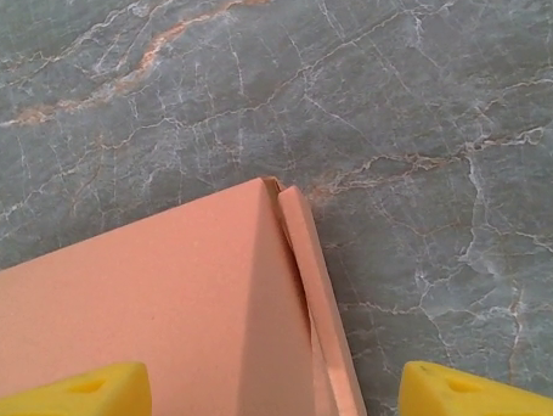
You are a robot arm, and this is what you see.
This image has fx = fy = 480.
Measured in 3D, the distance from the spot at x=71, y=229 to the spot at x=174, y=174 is 2.5 inches.
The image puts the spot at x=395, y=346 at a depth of 7.1 inches.
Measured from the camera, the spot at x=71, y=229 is 9.3 inches away.
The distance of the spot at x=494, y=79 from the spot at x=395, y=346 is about 4.3 inches.
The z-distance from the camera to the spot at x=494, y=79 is 7.2 inches.
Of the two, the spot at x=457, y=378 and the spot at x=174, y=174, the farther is the spot at x=174, y=174.
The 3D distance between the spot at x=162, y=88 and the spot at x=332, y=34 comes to 3.4 inches.
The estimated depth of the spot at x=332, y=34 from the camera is 8.1 inches.
